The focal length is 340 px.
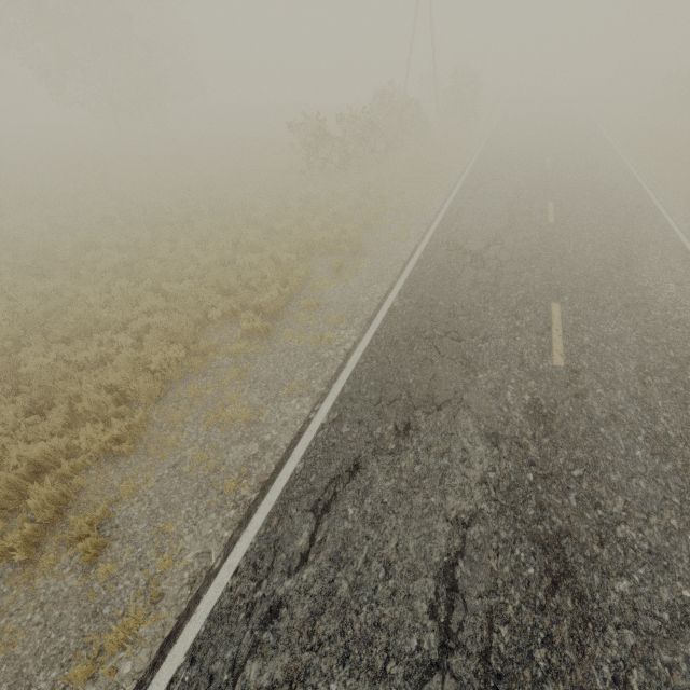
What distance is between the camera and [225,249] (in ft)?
35.8

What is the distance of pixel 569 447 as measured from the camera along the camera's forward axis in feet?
16.5

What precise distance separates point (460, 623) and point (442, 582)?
0.38m

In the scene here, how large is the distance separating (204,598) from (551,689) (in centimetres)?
359

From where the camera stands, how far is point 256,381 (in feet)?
22.3

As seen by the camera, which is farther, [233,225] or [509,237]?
[233,225]

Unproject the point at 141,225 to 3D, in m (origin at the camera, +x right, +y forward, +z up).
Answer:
(-7.83, 13.29, 4.59)

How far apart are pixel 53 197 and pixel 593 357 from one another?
23.0 metres

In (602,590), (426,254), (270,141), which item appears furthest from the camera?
(270,141)

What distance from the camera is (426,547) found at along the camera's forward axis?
4.13 meters

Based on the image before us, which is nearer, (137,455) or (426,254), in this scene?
(137,455)

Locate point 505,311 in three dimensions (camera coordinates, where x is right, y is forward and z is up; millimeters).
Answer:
(3598, 7754, 763)

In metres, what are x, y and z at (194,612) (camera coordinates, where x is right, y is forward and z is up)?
(-1.67, 3.84, -2.98)

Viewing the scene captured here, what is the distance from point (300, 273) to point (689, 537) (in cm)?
866

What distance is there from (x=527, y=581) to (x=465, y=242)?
921 cm

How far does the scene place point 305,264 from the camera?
10.0 metres

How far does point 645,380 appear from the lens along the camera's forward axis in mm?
6008

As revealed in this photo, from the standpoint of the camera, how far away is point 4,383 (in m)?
6.82

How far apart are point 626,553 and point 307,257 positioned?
32.2 ft

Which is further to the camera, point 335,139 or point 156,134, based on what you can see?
point 156,134

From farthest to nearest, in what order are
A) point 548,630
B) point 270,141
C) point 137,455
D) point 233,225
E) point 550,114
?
point 550,114 > point 270,141 > point 233,225 > point 137,455 > point 548,630

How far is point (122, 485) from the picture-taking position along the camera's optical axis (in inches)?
196

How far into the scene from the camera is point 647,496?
4469mm
